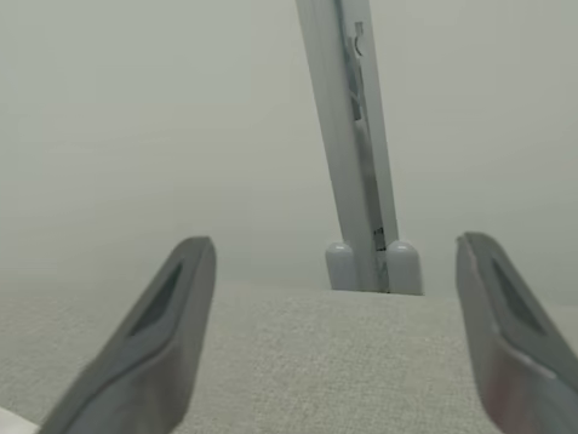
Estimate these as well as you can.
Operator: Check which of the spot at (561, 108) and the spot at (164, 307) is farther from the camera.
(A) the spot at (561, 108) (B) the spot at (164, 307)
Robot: (A) the spot at (561, 108)
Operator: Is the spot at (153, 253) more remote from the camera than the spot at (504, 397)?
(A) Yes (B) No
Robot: (A) Yes
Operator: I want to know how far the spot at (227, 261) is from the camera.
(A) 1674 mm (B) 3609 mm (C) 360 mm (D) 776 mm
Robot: (D) 776 mm
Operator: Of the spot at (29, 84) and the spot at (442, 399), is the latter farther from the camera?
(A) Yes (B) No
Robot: (B) No
